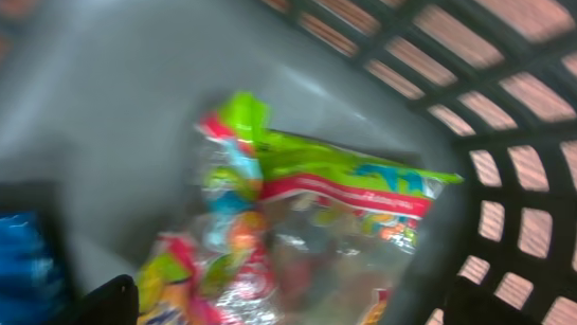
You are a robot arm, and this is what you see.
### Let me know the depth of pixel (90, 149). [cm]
17.1 cm

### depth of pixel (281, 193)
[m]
0.165 m

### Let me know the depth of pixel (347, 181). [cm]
16.4 cm

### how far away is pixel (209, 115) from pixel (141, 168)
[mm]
44 mm

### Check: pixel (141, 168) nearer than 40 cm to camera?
yes

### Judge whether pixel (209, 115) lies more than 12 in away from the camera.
no

